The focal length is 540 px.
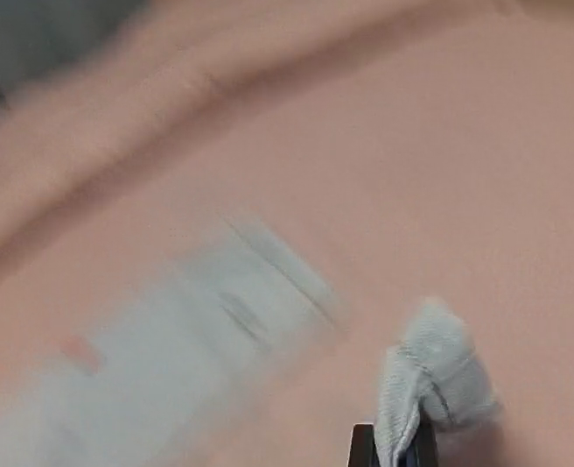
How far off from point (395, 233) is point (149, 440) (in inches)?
8.59

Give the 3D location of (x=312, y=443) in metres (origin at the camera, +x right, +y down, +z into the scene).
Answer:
(0.011, 0.108, 0.267)

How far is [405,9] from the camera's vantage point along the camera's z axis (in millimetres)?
678

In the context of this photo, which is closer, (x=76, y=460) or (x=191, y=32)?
(x=76, y=460)

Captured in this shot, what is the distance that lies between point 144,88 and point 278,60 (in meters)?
0.244

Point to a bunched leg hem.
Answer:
(436, 367)

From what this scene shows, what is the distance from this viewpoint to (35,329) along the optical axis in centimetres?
51.1

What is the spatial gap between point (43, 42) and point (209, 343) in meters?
1.179

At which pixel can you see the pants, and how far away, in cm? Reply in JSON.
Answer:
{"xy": [113, 428], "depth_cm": 34.7}

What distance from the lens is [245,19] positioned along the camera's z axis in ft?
2.949

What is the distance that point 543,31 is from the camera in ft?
1.905

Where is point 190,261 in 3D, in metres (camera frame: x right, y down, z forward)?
(-0.085, 0.023, 0.473)

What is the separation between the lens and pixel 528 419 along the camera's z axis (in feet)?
0.726

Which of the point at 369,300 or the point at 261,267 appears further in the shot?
the point at 261,267

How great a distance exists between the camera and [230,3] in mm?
1072

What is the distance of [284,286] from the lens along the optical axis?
0.385m

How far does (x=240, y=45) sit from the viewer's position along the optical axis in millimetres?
733

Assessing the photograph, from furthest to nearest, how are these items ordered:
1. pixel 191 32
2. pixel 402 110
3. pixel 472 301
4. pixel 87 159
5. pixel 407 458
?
pixel 191 32
pixel 87 159
pixel 402 110
pixel 472 301
pixel 407 458

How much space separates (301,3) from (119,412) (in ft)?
2.243
